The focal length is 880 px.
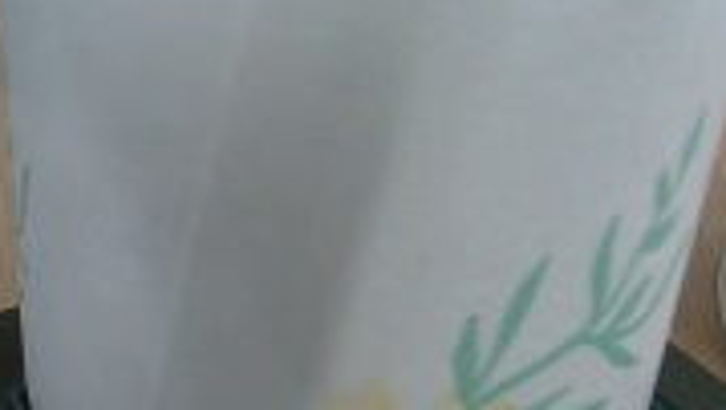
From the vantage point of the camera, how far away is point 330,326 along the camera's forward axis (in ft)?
0.182

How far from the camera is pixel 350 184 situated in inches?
2.07

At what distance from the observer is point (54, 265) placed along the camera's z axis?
6.1 centimetres

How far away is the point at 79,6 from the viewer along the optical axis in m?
0.053

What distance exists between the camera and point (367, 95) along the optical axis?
0.051m

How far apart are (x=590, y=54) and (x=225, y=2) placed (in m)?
0.021

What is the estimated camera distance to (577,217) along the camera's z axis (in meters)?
0.057

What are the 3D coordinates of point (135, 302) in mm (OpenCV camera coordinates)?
(-15, 6, 57)

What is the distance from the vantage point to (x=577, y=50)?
53 millimetres

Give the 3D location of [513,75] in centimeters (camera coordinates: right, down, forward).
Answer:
(0.8, -0.7, 5.2)

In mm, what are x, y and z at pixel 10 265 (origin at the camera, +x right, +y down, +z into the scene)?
(-85, 14, 203)

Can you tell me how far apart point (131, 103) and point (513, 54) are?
22 millimetres

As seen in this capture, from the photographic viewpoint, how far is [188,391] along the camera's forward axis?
5.8cm

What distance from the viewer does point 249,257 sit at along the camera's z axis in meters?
0.054

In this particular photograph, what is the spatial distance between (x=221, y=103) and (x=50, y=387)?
1.16 inches

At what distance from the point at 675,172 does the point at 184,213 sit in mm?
32
